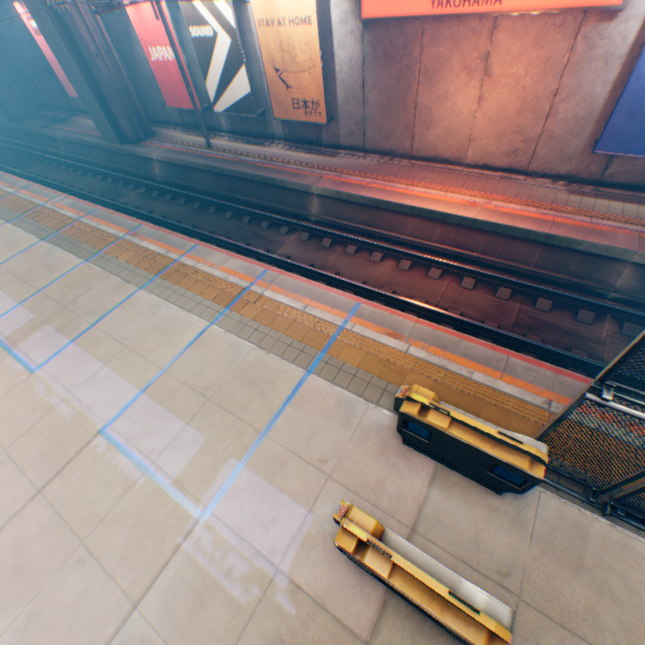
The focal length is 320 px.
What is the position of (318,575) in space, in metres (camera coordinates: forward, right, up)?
(4.74, -0.05, -3.72)

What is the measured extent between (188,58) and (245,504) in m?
18.3

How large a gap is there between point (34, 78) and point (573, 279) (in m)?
31.1

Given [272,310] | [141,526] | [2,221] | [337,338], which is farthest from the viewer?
[2,221]

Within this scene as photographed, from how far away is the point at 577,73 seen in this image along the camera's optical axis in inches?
336

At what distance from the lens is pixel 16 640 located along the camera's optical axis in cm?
467

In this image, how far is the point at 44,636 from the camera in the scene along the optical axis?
4.66 metres

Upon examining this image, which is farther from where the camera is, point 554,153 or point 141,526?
point 554,153

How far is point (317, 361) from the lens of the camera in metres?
7.19

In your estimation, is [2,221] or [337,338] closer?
[337,338]

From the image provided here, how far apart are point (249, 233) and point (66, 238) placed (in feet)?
21.9

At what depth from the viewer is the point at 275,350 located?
24.7 ft

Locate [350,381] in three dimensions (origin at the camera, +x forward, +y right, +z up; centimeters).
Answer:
(677, 58, -124)

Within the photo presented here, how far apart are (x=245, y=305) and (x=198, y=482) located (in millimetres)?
4331

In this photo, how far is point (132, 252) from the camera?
10.9 m

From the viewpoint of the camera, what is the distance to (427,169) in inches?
477

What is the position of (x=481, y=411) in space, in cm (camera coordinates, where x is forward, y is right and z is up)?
(604, 297, -167)

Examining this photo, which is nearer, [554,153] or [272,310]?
[272,310]

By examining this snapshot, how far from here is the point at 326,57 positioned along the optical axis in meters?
11.6

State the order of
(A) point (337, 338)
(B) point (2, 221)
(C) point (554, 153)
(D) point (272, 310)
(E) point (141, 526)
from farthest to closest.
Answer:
(B) point (2, 221) > (C) point (554, 153) > (D) point (272, 310) > (A) point (337, 338) > (E) point (141, 526)

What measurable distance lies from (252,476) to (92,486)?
3032 millimetres

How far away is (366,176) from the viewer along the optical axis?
12.3 metres

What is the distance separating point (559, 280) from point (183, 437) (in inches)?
423
